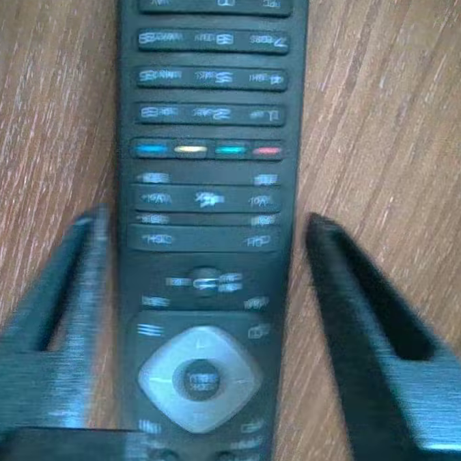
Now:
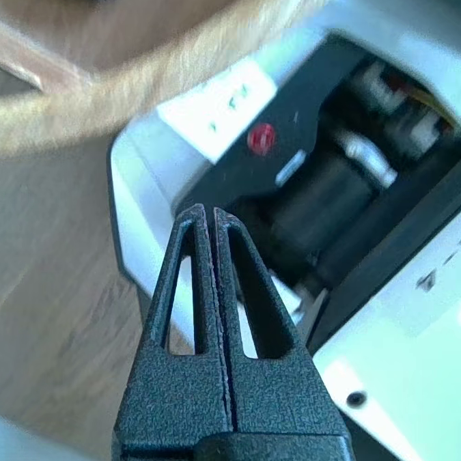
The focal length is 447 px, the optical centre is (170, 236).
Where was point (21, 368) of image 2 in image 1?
out of view
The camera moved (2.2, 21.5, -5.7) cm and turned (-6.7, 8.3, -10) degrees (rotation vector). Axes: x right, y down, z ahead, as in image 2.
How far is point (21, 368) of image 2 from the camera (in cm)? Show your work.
In image 1: out of view, so can't triangulate
Depth ≈ 93.1 cm
